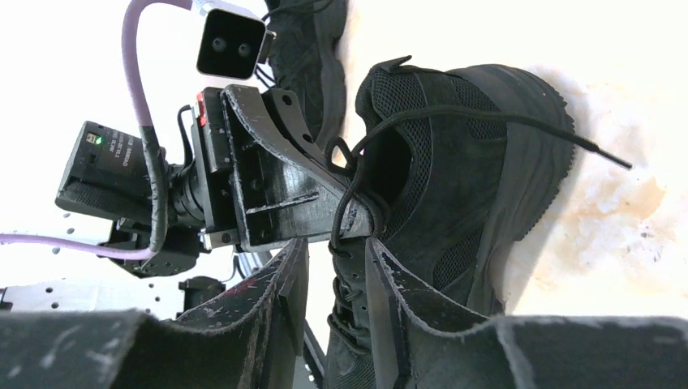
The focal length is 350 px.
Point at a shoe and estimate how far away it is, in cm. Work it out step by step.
Pixel: (307, 23)
Edges: (273, 74), (343, 74)
Span in the image = 343 - 273 = 70 px
Physical span ≈ 9.1 cm
Distance = focal length × physical span / span in the image = 350 × 9.1 / 70 = 45.5 cm
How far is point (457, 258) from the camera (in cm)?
19.3
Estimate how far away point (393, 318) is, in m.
0.076
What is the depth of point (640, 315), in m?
0.163
